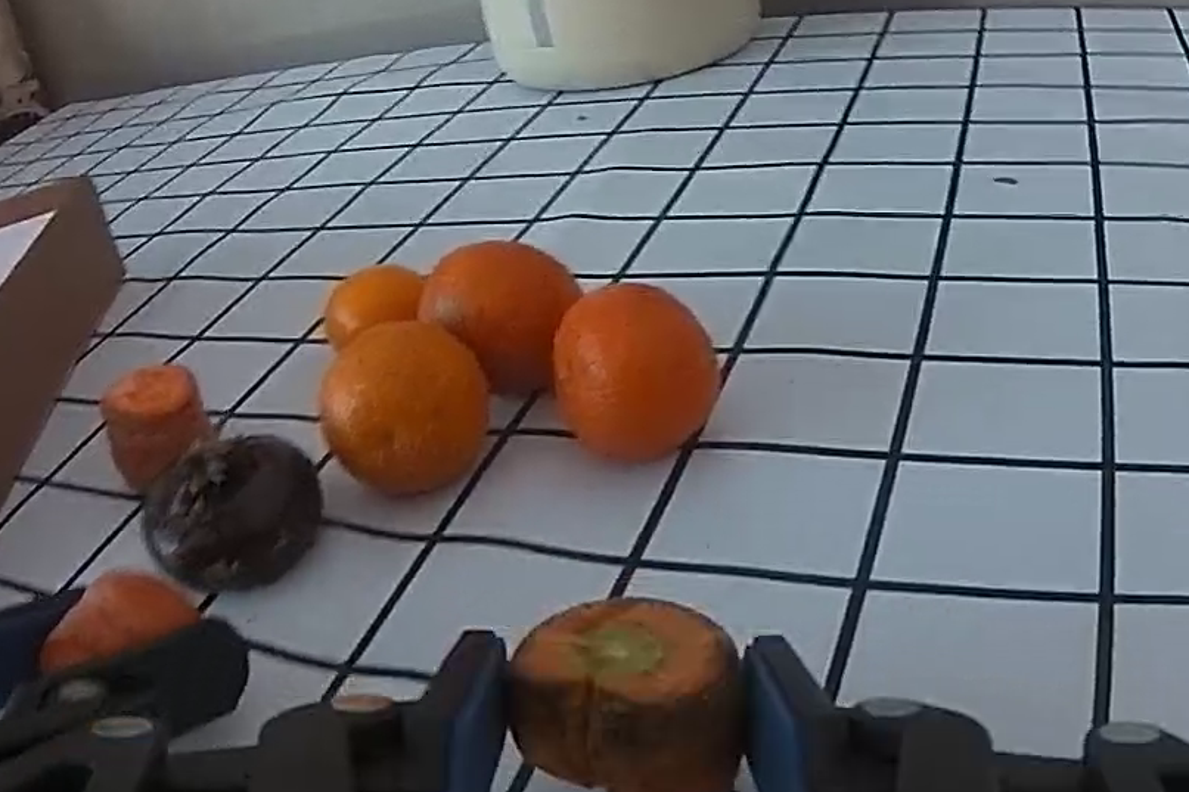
> Suppose the dark round fruit at column 229, row 519 is centered in the frame; which way should the camera turn to center the orange at column 632, row 353 instead, right or left?
Right.
> To push the dark round fruit at column 229, row 519 toward the orange at column 632, row 353, which side of the dark round fruit at column 229, row 519 does my hand go on, right or left, from the camera's view?
Left.
> Scanning upward from the bottom edge of the image, which of the orange at column 632, row 353 or the dark round fruit at column 229, row 519 do you hit last?
The orange.
